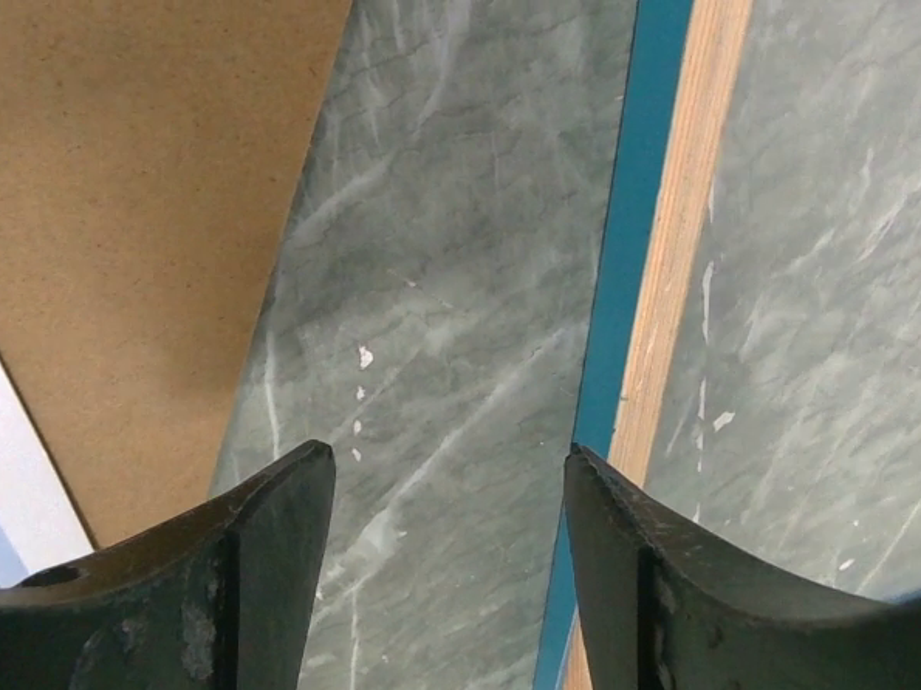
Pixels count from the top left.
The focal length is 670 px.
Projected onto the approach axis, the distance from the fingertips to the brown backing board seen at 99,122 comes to 3.0 cm.
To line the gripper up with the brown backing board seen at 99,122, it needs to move 6.2 cm left.
